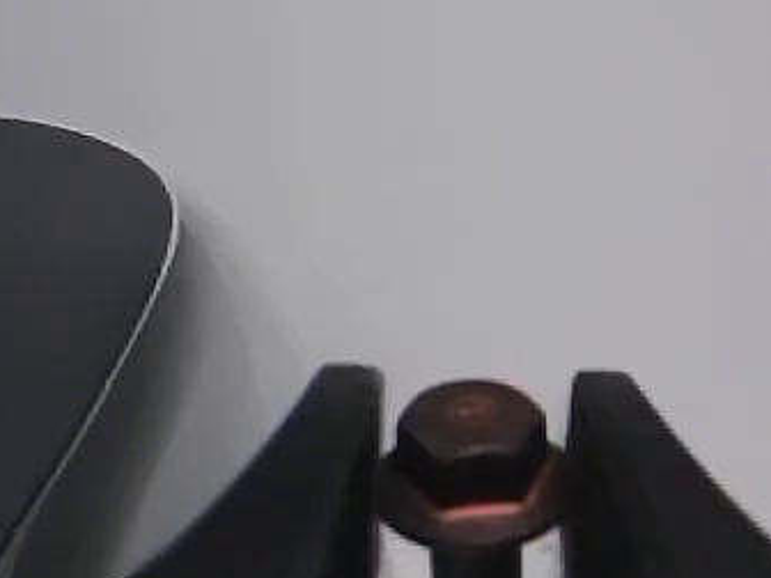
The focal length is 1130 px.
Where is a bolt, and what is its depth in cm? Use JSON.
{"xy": [471, 448], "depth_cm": 11.2}
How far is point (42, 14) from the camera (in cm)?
112.5
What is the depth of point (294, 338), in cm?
93.7
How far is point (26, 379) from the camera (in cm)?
93.6
